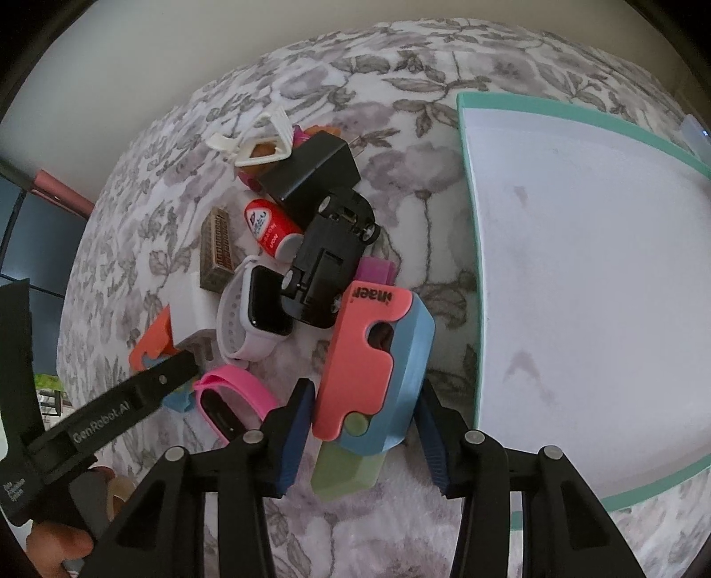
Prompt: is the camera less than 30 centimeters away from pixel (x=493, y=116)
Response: yes

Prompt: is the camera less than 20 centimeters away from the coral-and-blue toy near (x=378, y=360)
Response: yes

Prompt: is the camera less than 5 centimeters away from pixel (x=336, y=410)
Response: no

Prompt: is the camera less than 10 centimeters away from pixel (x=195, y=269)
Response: no

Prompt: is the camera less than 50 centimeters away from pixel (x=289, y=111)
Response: yes

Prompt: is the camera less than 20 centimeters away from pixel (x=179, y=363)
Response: yes

